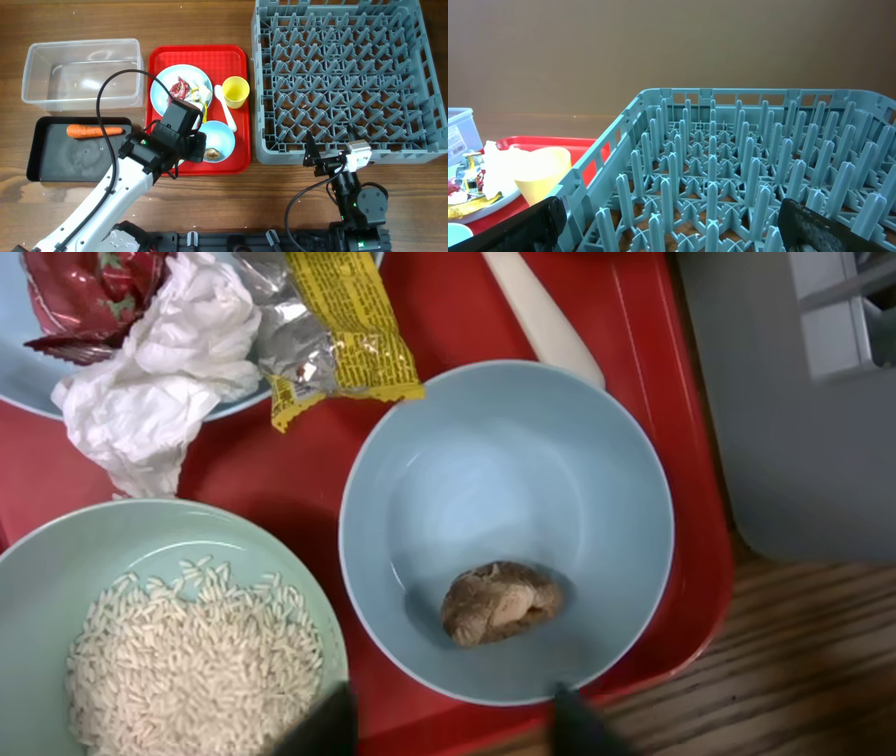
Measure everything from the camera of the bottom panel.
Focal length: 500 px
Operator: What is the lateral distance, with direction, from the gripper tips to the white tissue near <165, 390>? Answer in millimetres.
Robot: 97 millimetres left
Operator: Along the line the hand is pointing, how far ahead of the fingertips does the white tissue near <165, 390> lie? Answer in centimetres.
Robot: approx. 9.8 centimetres
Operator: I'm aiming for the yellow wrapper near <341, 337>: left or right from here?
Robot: left
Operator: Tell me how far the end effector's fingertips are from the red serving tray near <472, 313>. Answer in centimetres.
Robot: approx. 17.4 centimetres
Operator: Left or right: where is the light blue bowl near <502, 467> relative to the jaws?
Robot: right
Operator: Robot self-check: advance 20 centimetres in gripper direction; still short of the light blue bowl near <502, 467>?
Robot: no
